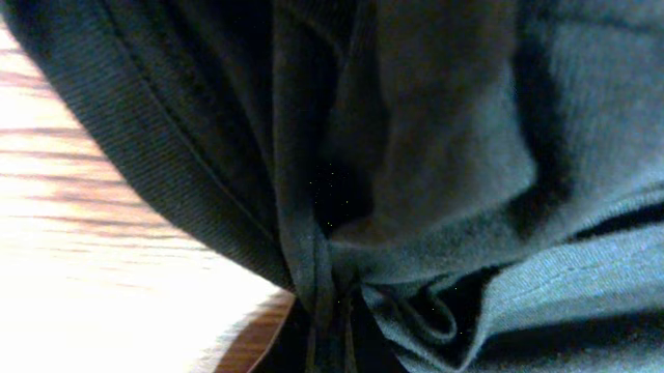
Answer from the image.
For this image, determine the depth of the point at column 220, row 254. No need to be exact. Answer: 9 cm
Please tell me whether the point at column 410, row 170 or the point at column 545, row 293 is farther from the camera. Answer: the point at column 545, row 293
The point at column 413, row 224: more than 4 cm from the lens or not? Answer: yes
